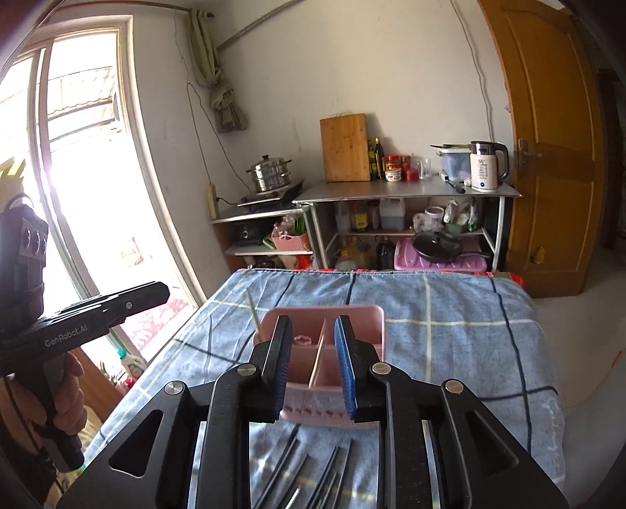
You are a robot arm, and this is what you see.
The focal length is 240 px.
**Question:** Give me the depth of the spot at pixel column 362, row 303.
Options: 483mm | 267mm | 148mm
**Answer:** 483mm

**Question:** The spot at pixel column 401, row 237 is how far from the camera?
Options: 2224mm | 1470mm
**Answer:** 1470mm

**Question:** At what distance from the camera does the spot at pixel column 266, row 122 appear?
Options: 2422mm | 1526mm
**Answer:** 1526mm

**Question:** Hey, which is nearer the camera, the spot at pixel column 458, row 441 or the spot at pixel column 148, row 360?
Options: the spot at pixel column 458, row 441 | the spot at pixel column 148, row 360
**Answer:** the spot at pixel column 458, row 441

